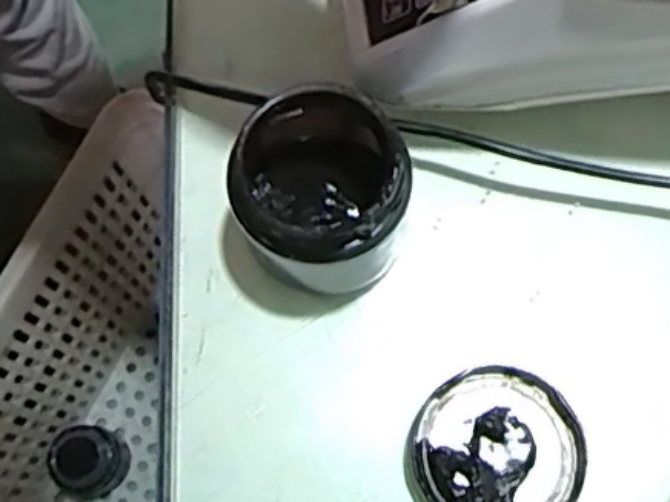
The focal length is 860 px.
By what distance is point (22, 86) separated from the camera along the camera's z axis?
2.972 ft

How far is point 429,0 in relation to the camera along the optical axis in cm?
31.8

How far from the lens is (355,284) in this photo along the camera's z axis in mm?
359

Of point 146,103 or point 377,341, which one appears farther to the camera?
point 146,103

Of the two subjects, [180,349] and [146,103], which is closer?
[180,349]

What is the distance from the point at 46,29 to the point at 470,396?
2.261 ft

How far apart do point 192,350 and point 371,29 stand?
0.486ft

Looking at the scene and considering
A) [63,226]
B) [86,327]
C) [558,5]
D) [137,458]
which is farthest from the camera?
[137,458]

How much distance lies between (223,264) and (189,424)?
0.07 metres

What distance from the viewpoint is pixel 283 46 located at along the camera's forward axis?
1.293 ft

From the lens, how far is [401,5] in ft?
1.08

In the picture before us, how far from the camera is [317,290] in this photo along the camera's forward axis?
0.36 meters

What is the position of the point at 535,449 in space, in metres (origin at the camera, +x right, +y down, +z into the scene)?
(0.077, 0.077, 0.330)

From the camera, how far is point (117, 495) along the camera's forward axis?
3.112 ft

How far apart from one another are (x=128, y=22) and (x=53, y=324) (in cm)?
54.2

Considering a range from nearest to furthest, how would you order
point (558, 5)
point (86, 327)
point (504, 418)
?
point (558, 5), point (504, 418), point (86, 327)

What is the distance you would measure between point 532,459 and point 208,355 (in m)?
0.14

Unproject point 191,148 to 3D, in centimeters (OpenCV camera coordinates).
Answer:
(-6.3, -4.6, 38.7)

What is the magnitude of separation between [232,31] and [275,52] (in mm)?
23

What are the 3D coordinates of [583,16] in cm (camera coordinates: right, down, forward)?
(8.5, -8.1, 29.1)

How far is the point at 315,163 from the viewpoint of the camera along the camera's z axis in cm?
35.3

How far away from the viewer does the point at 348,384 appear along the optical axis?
358 mm

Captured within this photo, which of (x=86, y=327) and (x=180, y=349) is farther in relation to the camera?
(x=86, y=327)
